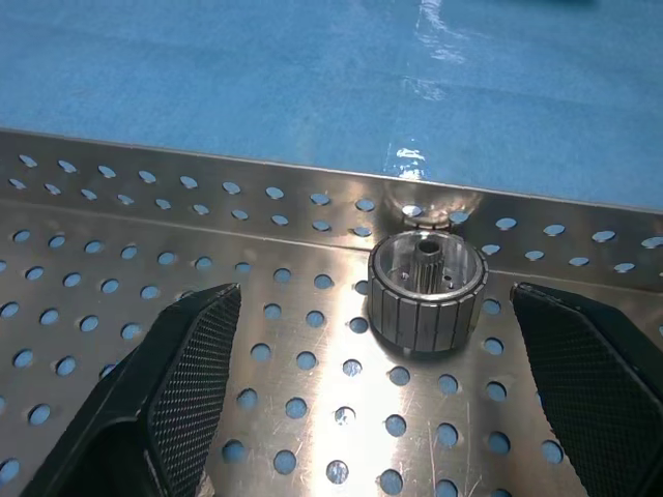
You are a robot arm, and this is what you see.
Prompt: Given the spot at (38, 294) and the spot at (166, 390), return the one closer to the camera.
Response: The spot at (166, 390) is nearer the lens.

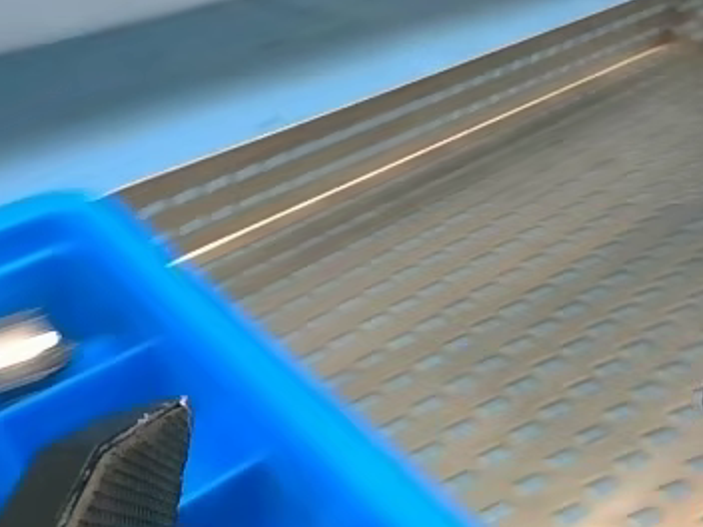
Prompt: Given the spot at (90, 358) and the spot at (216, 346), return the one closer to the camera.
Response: The spot at (216, 346) is nearer the lens.

